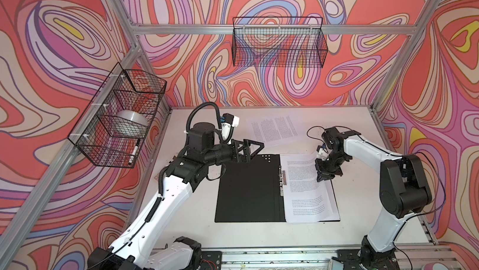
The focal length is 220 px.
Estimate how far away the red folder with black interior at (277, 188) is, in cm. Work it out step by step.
Opposite edges: (277, 154), (277, 222)
True span ≈ 30.2 cm
Span in the image = 222 - 154 = 68 px
Depth = focal length * true span / span in the image = 220 * 30.2 / 68 = 97.7 cm
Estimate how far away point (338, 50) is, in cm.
103.1
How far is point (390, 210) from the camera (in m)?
0.521
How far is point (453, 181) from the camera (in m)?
0.762
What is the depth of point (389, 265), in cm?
74.1
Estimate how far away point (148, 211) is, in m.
0.448
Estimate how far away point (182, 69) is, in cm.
108.5
